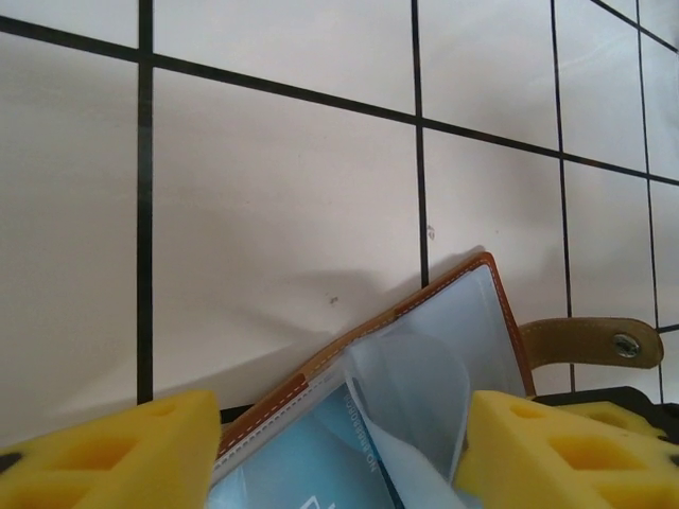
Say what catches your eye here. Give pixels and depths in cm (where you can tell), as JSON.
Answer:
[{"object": "blue card", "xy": [302, 461], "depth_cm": 12.1}, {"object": "snap", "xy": [627, 346]}]

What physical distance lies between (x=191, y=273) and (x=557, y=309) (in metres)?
0.177

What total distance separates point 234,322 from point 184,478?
0.050 meters

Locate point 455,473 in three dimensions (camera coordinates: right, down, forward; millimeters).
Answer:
(42, 77, 148)

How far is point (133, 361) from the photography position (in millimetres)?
107

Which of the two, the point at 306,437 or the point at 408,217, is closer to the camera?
the point at 306,437

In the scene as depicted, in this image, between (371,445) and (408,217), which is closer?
(371,445)

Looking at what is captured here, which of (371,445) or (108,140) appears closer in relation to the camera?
(108,140)

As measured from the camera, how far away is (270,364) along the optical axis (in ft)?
0.416

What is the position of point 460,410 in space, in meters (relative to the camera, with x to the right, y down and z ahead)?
(0.045, 0.057, 0.154)

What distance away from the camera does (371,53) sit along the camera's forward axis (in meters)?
0.155

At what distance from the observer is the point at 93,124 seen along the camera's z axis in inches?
4.16

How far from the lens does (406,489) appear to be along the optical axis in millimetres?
137

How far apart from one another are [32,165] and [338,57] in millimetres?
100

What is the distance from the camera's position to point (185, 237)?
11.6 cm

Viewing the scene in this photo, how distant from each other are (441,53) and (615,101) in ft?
0.487

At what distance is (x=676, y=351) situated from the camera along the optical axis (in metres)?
0.277

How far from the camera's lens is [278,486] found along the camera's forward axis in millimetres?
118
